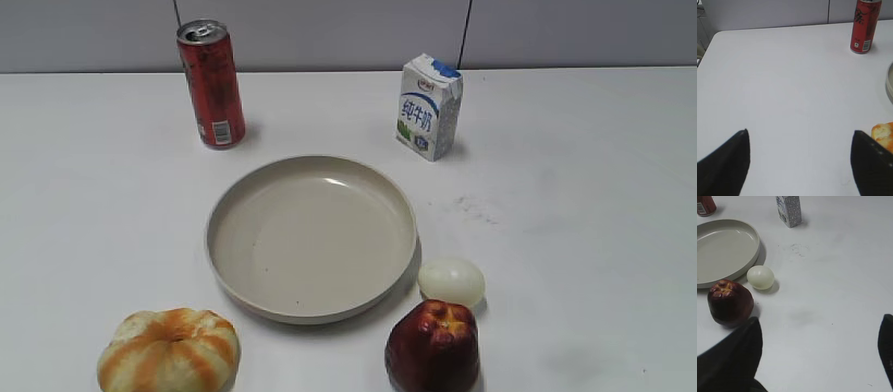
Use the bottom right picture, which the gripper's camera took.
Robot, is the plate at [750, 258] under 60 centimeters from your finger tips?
yes
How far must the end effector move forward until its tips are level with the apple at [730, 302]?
approximately 17.9 centimeters
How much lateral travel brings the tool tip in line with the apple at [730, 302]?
left 13.0 centimeters
